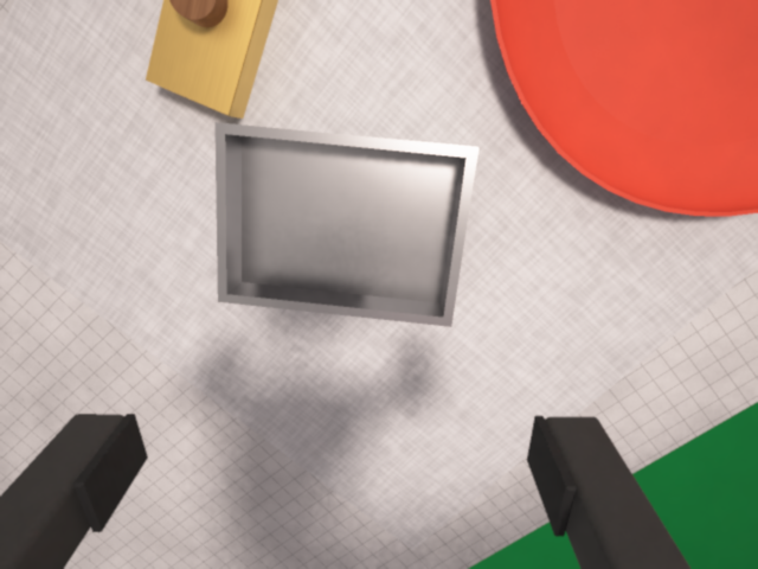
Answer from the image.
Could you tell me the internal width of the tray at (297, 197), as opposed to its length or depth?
9.4 cm
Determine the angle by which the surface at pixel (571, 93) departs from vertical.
71 degrees
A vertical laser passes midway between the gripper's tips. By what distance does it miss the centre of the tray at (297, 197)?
3.2 cm
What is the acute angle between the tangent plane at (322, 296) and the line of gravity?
1 degree
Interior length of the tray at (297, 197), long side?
13.4 cm
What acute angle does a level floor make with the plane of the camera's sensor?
17 degrees
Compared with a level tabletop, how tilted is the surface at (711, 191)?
30 degrees
